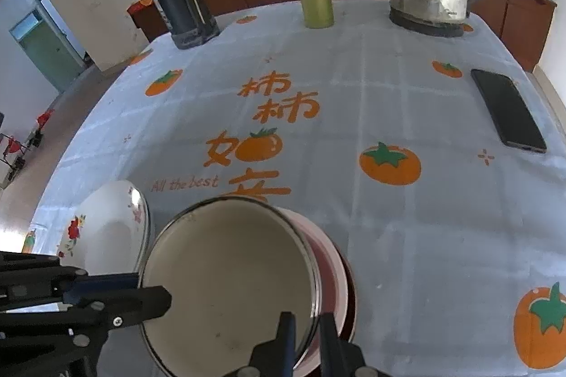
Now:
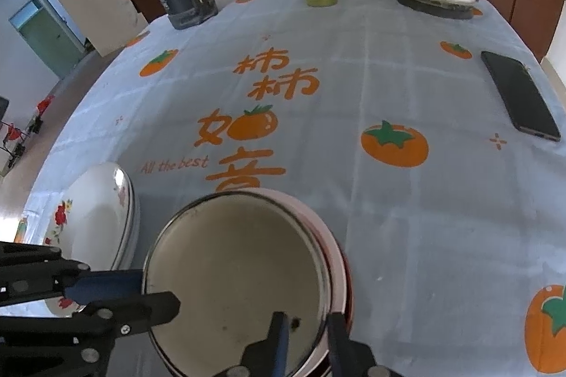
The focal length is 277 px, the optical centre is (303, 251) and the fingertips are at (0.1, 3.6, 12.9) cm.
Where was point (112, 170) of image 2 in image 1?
[126, 188]
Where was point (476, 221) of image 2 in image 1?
[468, 230]
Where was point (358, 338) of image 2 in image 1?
[357, 340]
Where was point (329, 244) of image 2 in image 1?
[331, 255]
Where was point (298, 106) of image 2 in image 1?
[301, 129]
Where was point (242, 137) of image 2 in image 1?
[250, 159]
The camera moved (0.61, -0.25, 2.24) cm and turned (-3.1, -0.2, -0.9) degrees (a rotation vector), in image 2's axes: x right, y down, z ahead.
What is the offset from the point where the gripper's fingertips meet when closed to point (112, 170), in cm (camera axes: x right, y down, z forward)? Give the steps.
Same point in image 1: (126, 188)
Lens distortion: too large to triangulate
Depth by eye ≈ 23.7 cm
Right of the camera ≈ -20.6 cm
Down from the camera ≈ -8.7 cm
From the fingertips = (right, down, depth) − fingertips = (-20.6, -8.7, 23.7) − (0.1, 3.6, 12.9) = (-20.7, -12.3, 10.8) cm
If I closed now, would that point be between the fingertips? no
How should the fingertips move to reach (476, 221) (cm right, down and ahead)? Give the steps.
Same point in image 1: (468, 230)
Lens distortion: too large to triangulate
Depth by eye ≈ 19.8 cm
Right of the camera ≈ 14.4 cm
Down from the camera ≈ -2.6 cm
From the fingertips = (right, down, depth) − fingertips = (14.4, -2.6, 19.8) − (0.1, 3.6, 12.9) = (14.3, -6.2, 6.9) cm
If I closed now, would that point be between the fingertips? no
